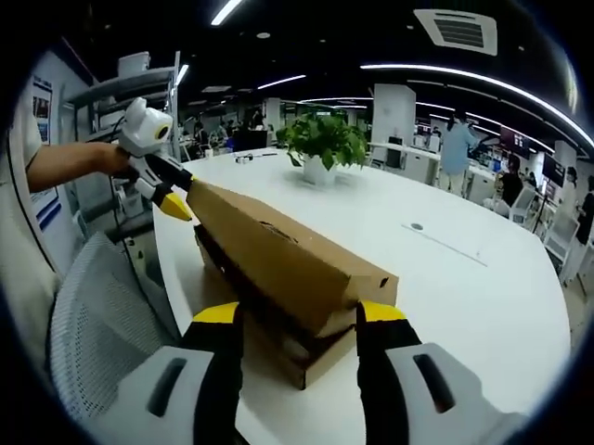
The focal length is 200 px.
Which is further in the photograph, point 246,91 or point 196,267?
point 246,91

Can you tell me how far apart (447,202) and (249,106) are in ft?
21.946

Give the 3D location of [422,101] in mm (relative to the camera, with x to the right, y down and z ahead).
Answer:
(3868, -3657, 4339)

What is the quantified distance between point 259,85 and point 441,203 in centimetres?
643.2

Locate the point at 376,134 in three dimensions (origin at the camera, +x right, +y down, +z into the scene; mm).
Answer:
(2284, -2464, 5024)

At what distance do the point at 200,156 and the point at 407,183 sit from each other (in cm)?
500.9

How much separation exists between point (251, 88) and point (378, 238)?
22.411 ft

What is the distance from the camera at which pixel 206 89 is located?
4.725m

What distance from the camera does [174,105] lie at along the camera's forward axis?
1521 mm

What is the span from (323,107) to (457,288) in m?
6.496

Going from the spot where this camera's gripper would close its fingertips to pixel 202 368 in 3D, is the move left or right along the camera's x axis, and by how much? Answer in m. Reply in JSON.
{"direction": "left", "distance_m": 0.045}

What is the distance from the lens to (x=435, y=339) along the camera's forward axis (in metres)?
0.196

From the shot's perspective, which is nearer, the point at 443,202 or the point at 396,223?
the point at 396,223

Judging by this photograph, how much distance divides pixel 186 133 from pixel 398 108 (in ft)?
20.780

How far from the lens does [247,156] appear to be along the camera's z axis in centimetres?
130.4

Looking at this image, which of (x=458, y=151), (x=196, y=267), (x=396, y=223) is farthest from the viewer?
(x=458, y=151)

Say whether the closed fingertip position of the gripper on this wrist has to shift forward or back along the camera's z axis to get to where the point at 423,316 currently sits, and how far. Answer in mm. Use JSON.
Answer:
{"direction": "forward", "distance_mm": 112}

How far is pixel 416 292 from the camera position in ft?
0.946

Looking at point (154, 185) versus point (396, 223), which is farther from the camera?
point (396, 223)

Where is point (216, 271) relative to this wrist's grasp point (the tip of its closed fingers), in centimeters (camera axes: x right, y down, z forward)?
(-12.8, 2.0, 13.0)

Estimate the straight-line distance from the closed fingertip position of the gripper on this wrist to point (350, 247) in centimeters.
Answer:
30.6

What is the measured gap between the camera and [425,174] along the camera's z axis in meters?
2.560

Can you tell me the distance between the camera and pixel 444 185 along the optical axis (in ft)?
7.128

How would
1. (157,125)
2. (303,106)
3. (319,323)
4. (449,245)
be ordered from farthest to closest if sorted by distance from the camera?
1. (303,106)
2. (449,245)
3. (157,125)
4. (319,323)

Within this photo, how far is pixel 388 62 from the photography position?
2753 millimetres

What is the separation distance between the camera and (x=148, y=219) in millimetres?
1849

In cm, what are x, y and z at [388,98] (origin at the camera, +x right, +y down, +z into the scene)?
(257.0, -343.4, 437.2)
